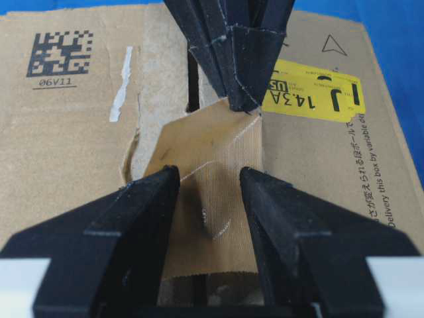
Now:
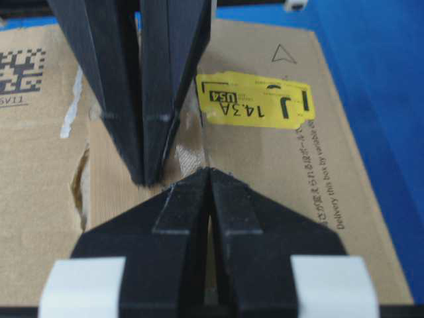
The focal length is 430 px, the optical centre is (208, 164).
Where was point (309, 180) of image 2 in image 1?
[360, 176]
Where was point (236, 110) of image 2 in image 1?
[286, 99]
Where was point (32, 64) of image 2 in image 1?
[80, 46]
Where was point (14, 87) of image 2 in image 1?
[62, 69]
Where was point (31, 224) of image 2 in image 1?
hidden
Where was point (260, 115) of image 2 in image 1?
[311, 106]
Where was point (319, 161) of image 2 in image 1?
[370, 157]
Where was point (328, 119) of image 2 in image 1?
[378, 114]
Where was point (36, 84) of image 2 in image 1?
[84, 66]
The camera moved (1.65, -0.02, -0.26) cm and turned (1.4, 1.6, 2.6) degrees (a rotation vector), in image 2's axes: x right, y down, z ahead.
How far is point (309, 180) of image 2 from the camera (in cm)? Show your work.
Same point in image 1: (360, 176)
Lens distortion: small
Without the rotation = (360, 176) rotated by (-1.4, -1.6, -2.6) degrees = (347, 180)
Disparity in x = 347 - 309 = 38 px
Pixels from centre = 347 - 208 = 139 px
Depth = (focal length * move right - pixels from centre * move ahead) / disparity = (430 * 1.65 - 139 * (-0.26)) / 38 = (709.5 - (-36.14)) / 38 = 745.64 / 38 = 19.6 cm
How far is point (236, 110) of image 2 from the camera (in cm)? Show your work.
Same point in image 1: (286, 99)
Lens distortion: small
Without the rotation = (286, 99) rotated by (-1.4, -1.6, -2.6) degrees = (271, 107)
Disparity in x = 271 - 236 = 35 px
Pixels from centre = 271 - 208 = 63 px
Depth = (focal length * move right - pixels from centre * move ahead) / disparity = (430 * 1.65 - 63 * (-0.26)) / 35 = (709.5 - (-16.38)) / 35 = 725.88 / 35 = 20.7 cm
